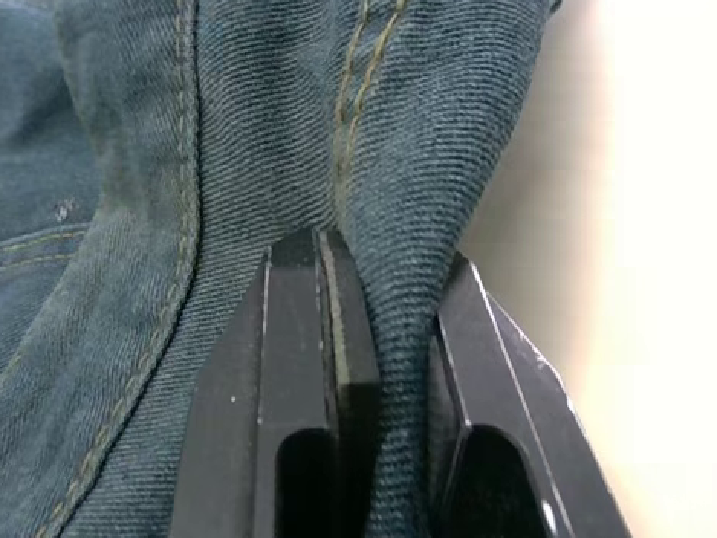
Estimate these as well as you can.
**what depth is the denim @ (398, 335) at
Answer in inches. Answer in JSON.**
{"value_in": 2.6}

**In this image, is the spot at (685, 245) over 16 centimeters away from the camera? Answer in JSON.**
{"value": false}

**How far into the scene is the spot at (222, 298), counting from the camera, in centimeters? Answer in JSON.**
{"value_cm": 9.8}

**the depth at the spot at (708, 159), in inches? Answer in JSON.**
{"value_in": 4.1}

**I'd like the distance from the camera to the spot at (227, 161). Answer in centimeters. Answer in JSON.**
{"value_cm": 10.2}

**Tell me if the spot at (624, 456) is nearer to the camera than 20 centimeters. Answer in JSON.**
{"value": true}

